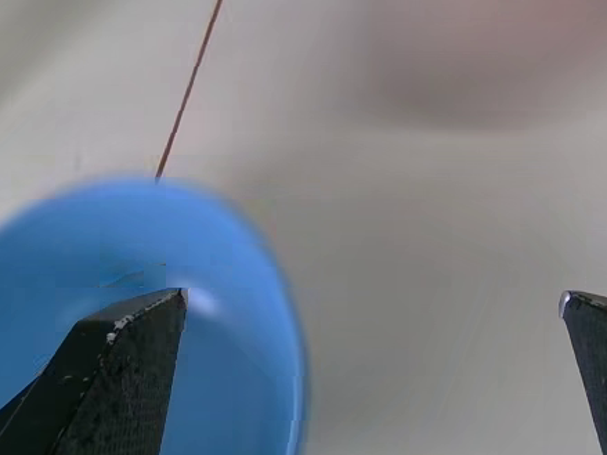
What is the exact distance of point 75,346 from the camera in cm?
7.0

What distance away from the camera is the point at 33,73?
25.3 centimetres

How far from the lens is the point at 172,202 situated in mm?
144

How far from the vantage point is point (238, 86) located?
8.73 inches

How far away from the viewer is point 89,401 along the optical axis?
0.062m

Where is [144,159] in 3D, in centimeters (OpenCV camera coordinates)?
(-6.3, -2.7, 22.0)

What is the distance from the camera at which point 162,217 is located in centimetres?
15.0

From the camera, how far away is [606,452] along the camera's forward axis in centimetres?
8.2

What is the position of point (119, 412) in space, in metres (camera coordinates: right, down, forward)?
(-0.024, 0.024, 0.069)

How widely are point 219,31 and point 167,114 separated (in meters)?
0.042

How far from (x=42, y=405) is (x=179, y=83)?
0.619 ft

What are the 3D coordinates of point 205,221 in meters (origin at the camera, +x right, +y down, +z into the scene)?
(-0.026, -0.001, 0.143)

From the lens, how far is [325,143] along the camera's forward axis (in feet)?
0.653

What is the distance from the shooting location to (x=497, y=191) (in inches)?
6.78
